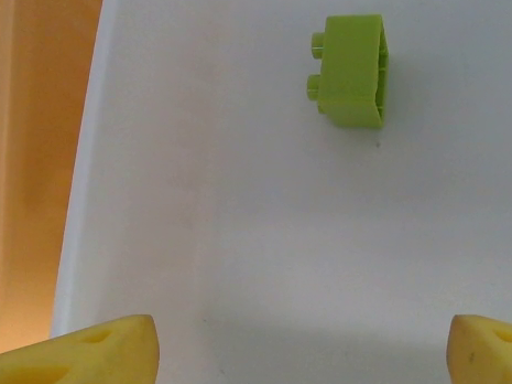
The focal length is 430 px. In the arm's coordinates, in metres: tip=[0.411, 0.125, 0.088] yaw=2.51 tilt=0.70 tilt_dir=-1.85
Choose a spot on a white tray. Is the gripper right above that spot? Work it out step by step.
White tray: at (279, 235)
Spot straight below the gripper: (355, 305)
Gap right in the picture ≈ -0.030 m
Gap up in the picture ≈ 0.026 m
Picture right, in the arm's axes = (cos(yaw), sin(yaw)) = (cos(2.51), sin(2.51)) = (-0.807, 0.590)
Picture up, in the arm's axes = (-sin(yaw), cos(yaw)) = (-0.590, -0.807)
Move = gap right * picture right + gap up * picture up = -0.030 * (-0.807, 0.590) + 0.026 * (-0.590, -0.807) = (0.009, -0.039) m
Target = tip + move = (0.411, 0.125) + (0.009, -0.039) = (0.420, 0.086) m
Distance to move = sqrt(0.009^2 + (-0.039)^2) = 0.040 m
Lined up (within 0.02 m)? 0.040 >= 0.02, so no
